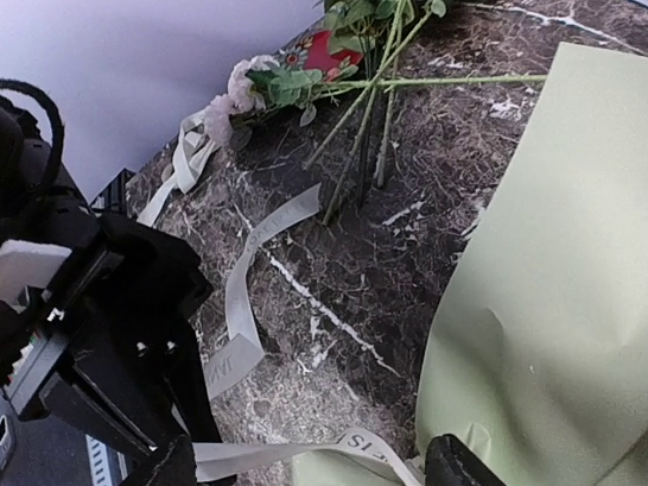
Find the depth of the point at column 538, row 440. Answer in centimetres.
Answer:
15.1 cm.
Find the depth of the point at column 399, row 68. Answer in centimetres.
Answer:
44.3 cm.
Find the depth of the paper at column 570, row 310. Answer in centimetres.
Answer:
13.9 cm.
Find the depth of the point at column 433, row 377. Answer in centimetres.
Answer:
18.9 cm.
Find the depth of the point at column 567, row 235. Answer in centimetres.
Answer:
14.5 cm.
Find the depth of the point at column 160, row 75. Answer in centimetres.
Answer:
61.5 cm.
